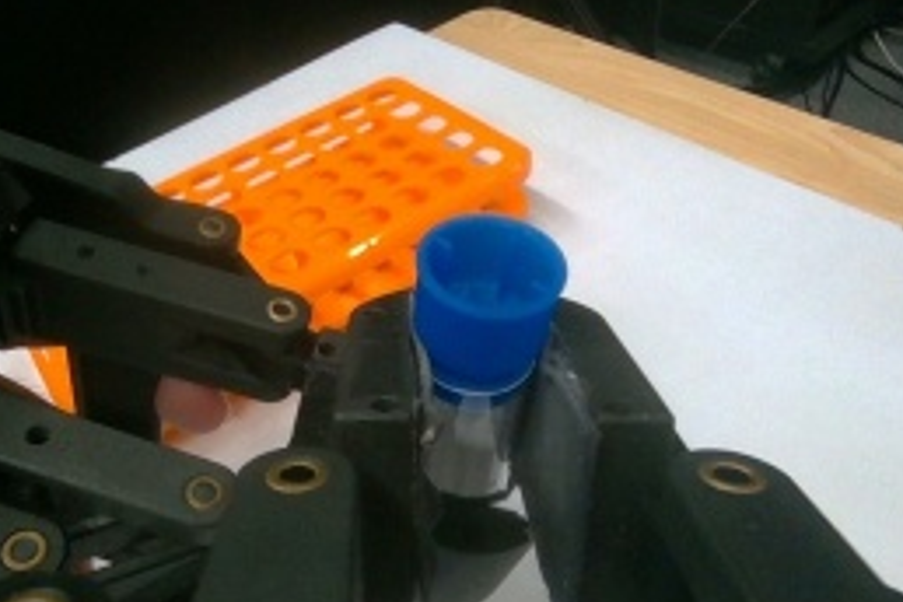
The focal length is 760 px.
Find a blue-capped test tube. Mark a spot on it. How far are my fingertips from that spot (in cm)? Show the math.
Where the fingertips would meet: pixel (454, 362), depth ≈ 11.2 cm
Blue-capped test tube: pixel (491, 264), depth ≈ 7.7 cm
Ahead = object depth - fingertip depth = 7.7 - 11.2 = -3.5 cm
Right of the fingertips ≈ 0.1 cm
Down from the fingertips ≈ -1.2 cm
Distance = √(ahead² + right² + down²) = √((-3.5)² + 0.1² + (-1.2)²) = 3.7 cm
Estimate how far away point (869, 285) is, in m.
0.342
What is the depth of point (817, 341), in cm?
32.3
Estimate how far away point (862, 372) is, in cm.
30.9
